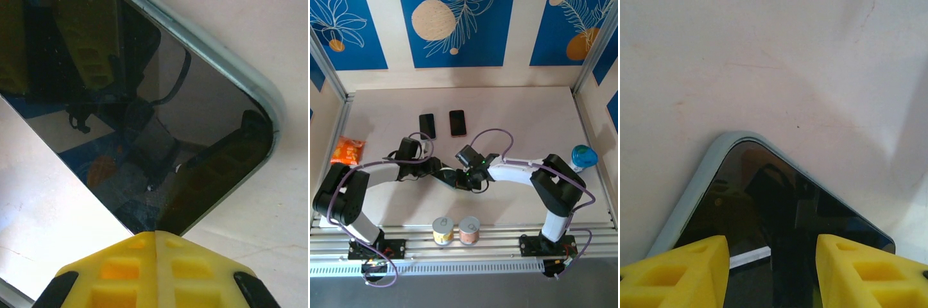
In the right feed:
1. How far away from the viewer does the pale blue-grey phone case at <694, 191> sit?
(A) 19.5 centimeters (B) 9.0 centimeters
B
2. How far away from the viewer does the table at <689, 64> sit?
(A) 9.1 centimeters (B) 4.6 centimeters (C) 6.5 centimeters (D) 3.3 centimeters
A
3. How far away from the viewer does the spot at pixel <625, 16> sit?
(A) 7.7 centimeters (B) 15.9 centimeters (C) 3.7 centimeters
A
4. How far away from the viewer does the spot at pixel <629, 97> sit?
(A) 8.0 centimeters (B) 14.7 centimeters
A
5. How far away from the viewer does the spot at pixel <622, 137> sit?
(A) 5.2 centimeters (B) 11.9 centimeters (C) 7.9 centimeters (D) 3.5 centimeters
C
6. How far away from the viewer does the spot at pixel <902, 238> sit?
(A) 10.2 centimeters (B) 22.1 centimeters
B
